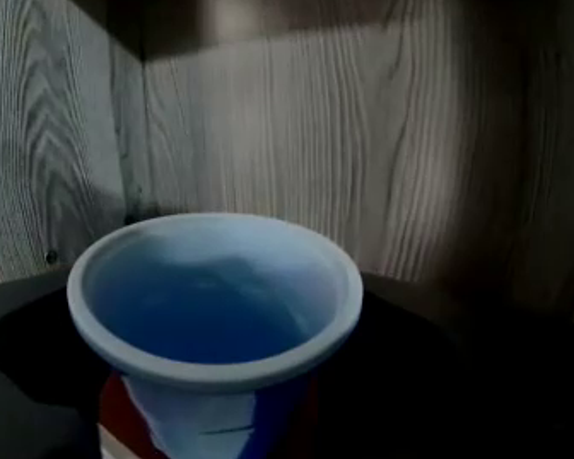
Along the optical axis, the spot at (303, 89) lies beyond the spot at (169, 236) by 4 centimeters.
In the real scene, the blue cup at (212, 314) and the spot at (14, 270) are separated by 12 centimeters, point to point.
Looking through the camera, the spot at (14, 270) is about 10 centimeters away.
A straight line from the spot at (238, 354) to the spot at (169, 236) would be 7 centimeters long.
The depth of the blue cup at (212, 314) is 12 centimeters.
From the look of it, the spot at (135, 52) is 14 centimeters from the camera.
